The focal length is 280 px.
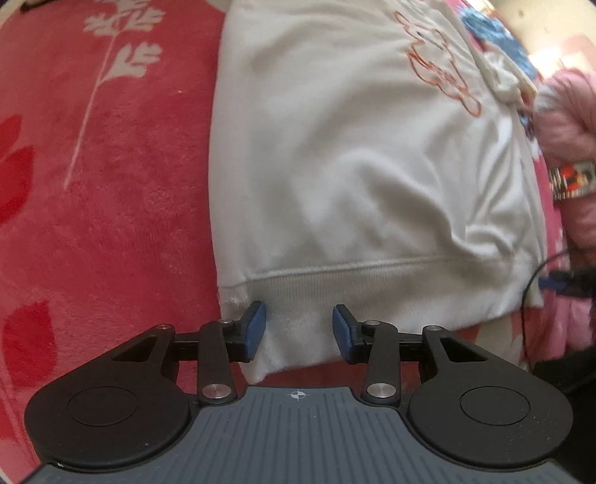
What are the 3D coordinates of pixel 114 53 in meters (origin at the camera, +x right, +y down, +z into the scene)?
(-0.136, -0.140, 0.134)

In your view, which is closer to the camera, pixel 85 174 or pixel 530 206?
pixel 85 174

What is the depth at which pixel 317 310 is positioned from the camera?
0.155m

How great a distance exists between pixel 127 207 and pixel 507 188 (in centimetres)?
39.8

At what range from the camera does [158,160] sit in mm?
144

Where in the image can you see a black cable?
(524,297)

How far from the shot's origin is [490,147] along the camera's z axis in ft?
0.927

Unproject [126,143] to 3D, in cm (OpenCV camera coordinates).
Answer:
(-10.5, -6.0, 13.6)

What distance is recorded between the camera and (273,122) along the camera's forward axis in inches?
6.64

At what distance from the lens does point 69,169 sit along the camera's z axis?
0.389 ft

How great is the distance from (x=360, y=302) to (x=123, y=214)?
5.93 inches

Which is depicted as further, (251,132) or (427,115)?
(427,115)

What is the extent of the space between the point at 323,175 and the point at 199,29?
0.526 ft

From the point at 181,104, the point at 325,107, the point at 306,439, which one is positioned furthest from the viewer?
the point at 325,107

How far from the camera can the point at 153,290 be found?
13.5cm

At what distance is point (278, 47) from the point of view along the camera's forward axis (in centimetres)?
18.5

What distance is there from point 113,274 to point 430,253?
216 millimetres

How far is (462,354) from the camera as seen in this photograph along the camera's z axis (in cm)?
7.4
